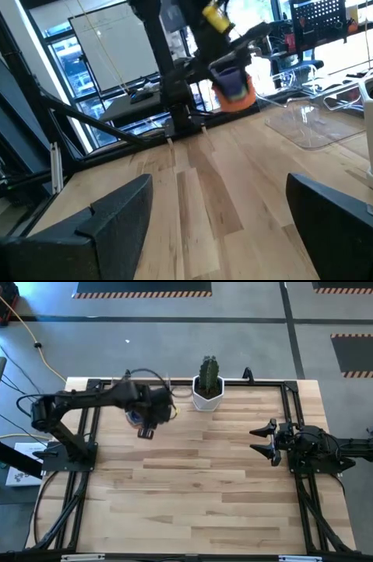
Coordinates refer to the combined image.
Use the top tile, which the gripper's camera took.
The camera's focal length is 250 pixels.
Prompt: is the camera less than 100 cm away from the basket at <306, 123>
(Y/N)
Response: Y

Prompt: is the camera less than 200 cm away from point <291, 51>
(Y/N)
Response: N

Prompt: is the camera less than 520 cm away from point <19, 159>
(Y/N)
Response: Y

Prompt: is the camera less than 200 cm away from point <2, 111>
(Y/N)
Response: N

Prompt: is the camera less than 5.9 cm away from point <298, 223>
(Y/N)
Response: N

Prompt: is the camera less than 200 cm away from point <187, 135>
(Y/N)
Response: Y

